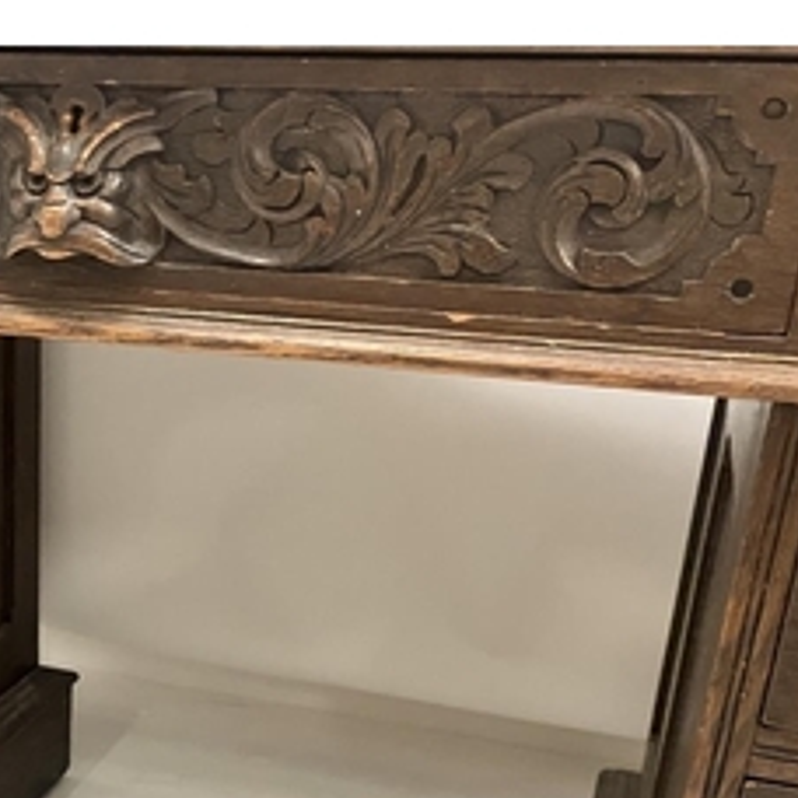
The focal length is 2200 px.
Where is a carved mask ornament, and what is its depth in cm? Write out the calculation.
Location: (85, 176)
Edge pixels: (43, 257), (124, 99)
Apparent size = sqrt((124 - 43)^2 + (257 - 99)^2) = 178 px
Real size: about 8.0 cm
Depth = focal length * real size / apparent size = 2200 * 8.0 / 178 = 98.9 cm
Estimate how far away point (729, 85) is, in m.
0.905
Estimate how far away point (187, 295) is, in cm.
100.9
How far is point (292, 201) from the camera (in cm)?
97.7
